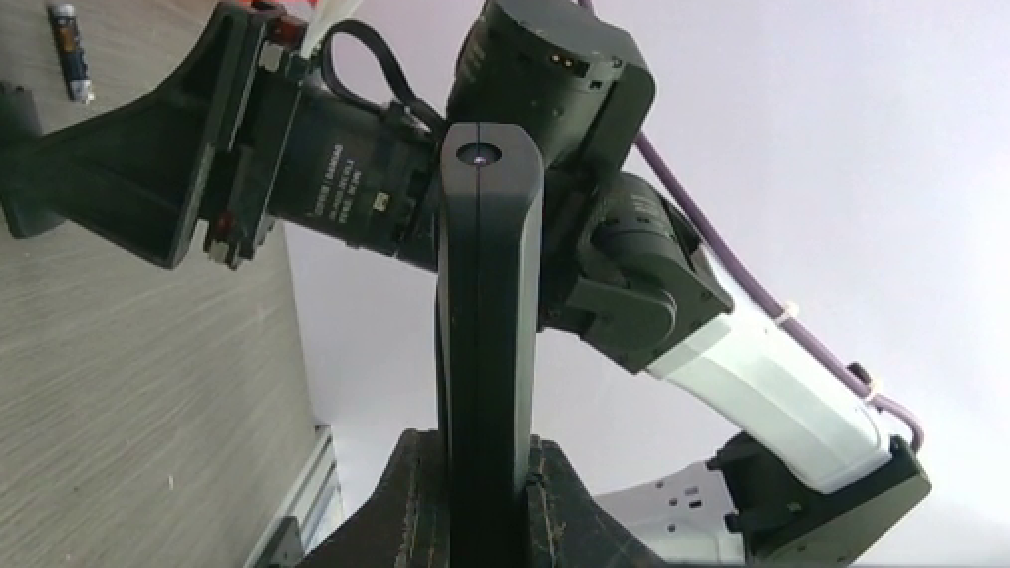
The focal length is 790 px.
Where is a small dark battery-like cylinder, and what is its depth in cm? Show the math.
Position in the image: (66, 30)
Endpoints: (60, 5), (81, 102)
Size in the image = √((81 − 60)² + (102 − 5)²) = 99 px
Physical size ≈ 4.3 cm
Depth = focal length × physical size / size in the image = 790 × 4.3 / 99 = 34.3 cm
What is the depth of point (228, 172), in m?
0.297
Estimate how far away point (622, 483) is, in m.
0.882
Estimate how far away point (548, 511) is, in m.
0.100
